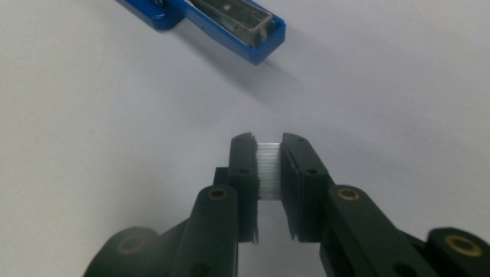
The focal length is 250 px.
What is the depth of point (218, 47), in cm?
16.6
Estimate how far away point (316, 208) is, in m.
0.073
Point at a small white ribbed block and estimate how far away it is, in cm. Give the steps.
Location: (267, 149)
Endpoints: (268, 143), (268, 199)
Size in the image = 199 - 143 = 56 px
Physical size ≈ 2.0 cm
Distance from the camera = focal length · physical size / size in the image = 250 · 2.0 / 56 = 8.9 cm
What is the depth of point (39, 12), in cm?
20.0
